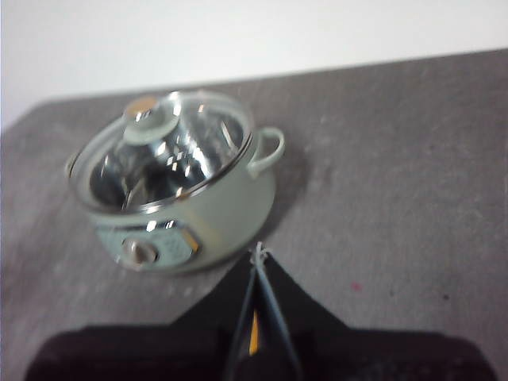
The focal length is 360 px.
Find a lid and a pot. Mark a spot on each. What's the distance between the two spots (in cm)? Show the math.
Lid: pixel (191, 151), depth ≈ 52.2 cm
Pot: pixel (173, 184), depth ≈ 54.6 cm
Difference in the image plane ≈ 5.8 cm
Depth difference = 54.6 − 52.2 = 2.4 cm
Total distance = √(difference in the image plane² + depth difference²) = √(5.8² + 2.4²) = 6.3 cm
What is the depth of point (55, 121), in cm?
89.1
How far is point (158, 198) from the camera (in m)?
0.528
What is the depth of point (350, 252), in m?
0.429
